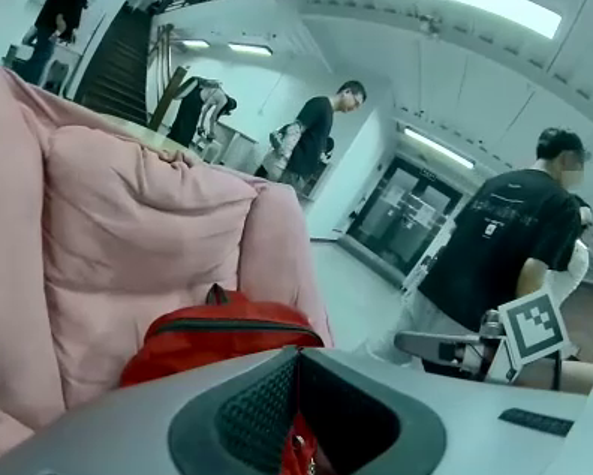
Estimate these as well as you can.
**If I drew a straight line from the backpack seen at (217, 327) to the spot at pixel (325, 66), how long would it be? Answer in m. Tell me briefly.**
Straight-line distance, the backpack seen at (217, 327) to the spot at pixel (325, 66): 4.1 m.

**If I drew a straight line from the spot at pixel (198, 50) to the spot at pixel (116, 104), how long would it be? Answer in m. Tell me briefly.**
Straight-line distance, the spot at pixel (198, 50) to the spot at pixel (116, 104): 3.2 m.

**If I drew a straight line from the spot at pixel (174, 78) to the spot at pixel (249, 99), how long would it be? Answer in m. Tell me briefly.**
Straight-line distance, the spot at pixel (174, 78) to the spot at pixel (249, 99): 1.4 m.

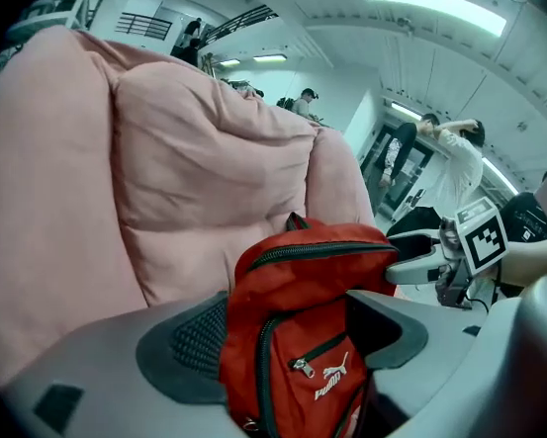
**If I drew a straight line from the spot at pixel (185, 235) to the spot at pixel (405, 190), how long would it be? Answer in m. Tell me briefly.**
Straight-line distance, the spot at pixel (185, 235) to the spot at pixel (405, 190): 5.5 m.

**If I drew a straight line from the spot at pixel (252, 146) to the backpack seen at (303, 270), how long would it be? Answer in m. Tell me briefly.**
Straight-line distance, the spot at pixel (252, 146) to the backpack seen at (303, 270): 0.2 m.

